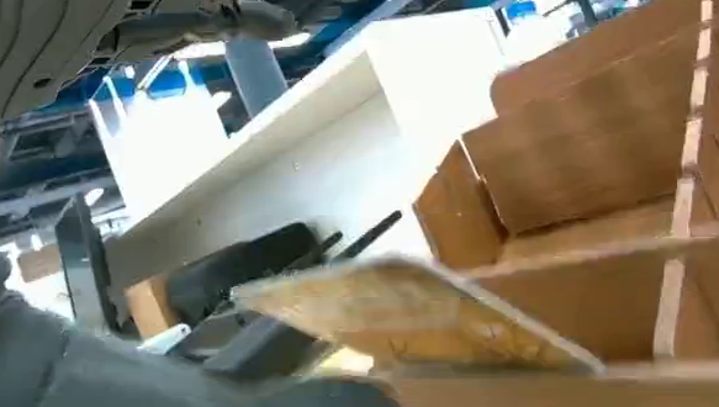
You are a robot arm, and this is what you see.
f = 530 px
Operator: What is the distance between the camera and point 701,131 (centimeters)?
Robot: 12 centimeters
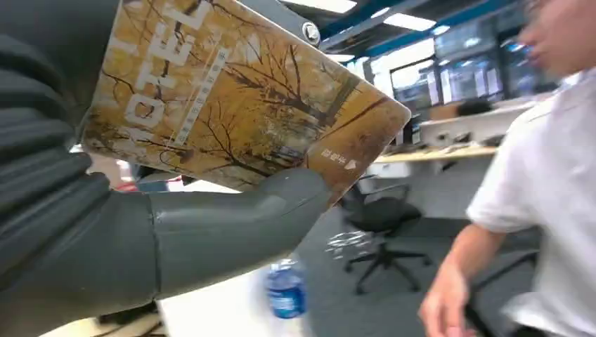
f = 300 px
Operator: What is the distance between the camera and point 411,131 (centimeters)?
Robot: 428 centimeters
